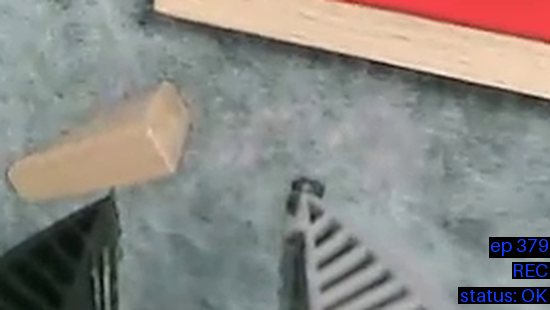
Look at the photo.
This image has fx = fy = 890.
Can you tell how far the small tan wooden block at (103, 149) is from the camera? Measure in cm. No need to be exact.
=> ~15 centimetres
